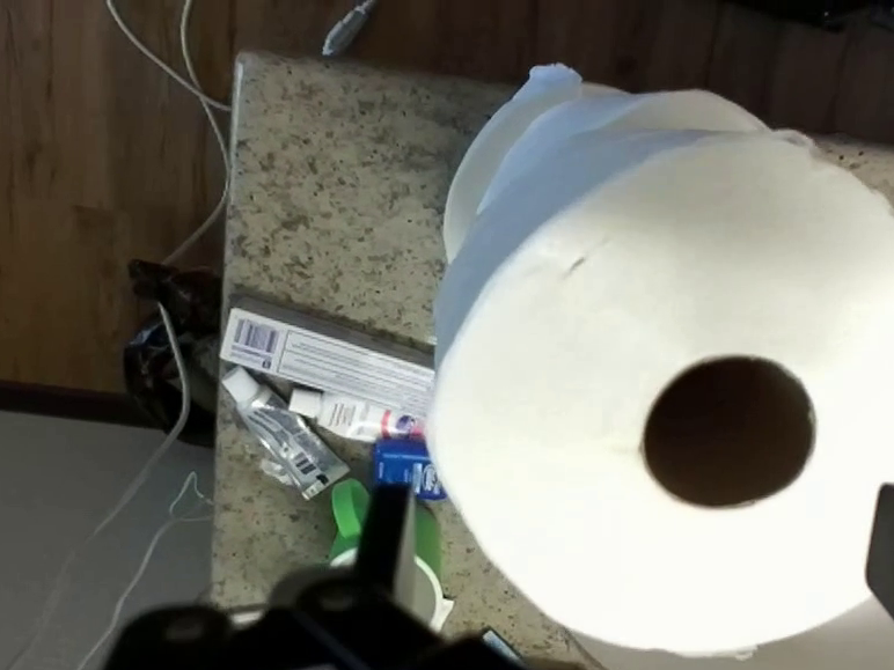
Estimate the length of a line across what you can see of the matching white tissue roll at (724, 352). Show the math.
True size ≈ 12.3 cm
Edges: (506, 573), (880, 195)
Size in the image = √((880 − 506)² + (573 − 195)²) = 532 px
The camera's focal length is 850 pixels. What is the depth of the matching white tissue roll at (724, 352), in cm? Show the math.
Distance = focal length × true size ÷ size in the image = 850 × 12.3 ÷ 532 = 19.7 cm
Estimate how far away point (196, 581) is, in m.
0.854
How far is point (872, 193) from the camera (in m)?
0.187
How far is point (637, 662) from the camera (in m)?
0.683
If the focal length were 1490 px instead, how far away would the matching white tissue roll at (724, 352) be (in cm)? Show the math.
Distance = focal length × true size ÷ size in the image = 1490 × 12.3 ÷ 532 = 34.4 cm
